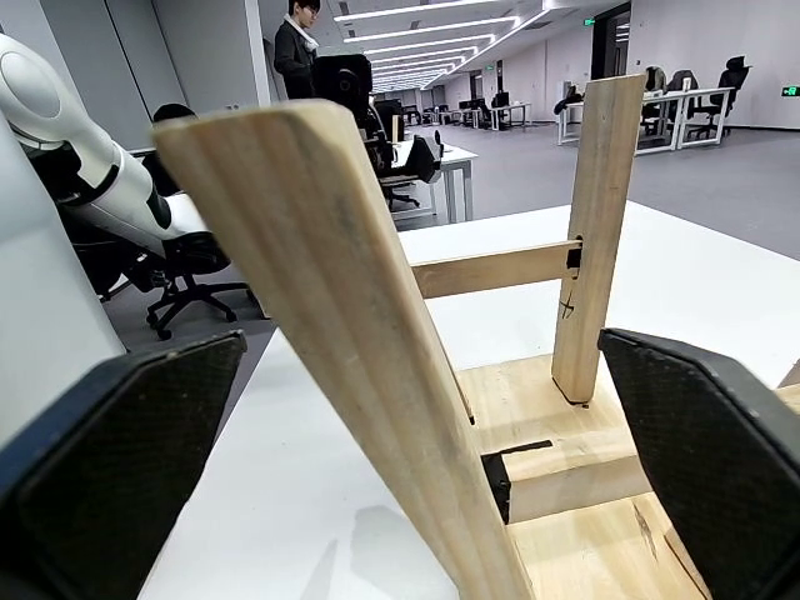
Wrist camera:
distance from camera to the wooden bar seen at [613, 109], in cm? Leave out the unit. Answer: 20.6
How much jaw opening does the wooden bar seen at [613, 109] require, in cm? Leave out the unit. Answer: 3.1
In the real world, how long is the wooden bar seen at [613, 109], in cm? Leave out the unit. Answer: 21.8
